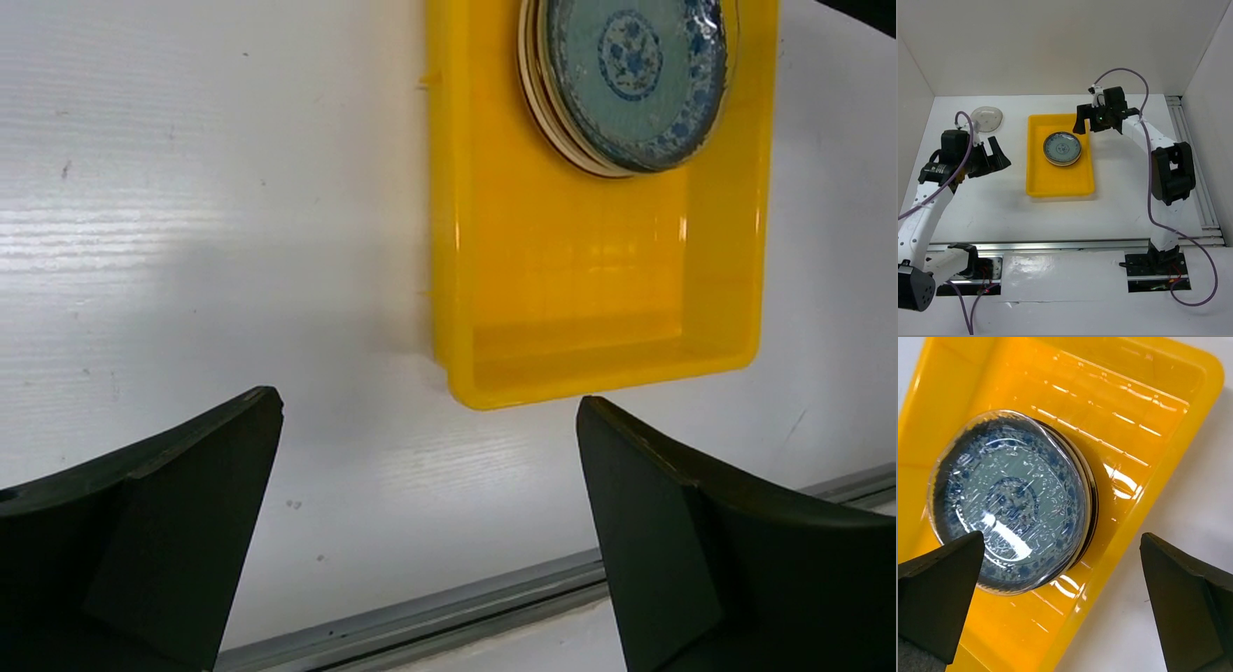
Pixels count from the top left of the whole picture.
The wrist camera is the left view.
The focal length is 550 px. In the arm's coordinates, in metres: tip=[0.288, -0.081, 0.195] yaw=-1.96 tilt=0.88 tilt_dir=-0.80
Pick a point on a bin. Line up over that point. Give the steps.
Bin: pixel (588, 294)
Where the gripper would land: (296, 340)
Gap right in the picture ≈ 0.208 m
Gap up in the picture ≈ 0.027 m
Picture right, in the arm's axes = (cos(yaw), sin(yaw)) = (cos(-1.96), sin(-1.96)) = (-0.379, -0.925)
Picture up, in the arm's axes = (-sin(yaw), cos(yaw)) = (0.925, -0.379)
Move = gap right · picture right + gap up · picture up = 0.208 · (-0.379, -0.925) + 0.027 · (0.925, -0.379) = (-0.054, -0.203) m
Target = tip + move = (0.288, -0.081) + (-0.054, -0.203) = (0.234, -0.284) m
Length of the move = √((-0.054)² + (-0.203)²) = 0.210 m
Lined up to begin with (within 0.02 m)? 0.210 ≥ 0.02, so no
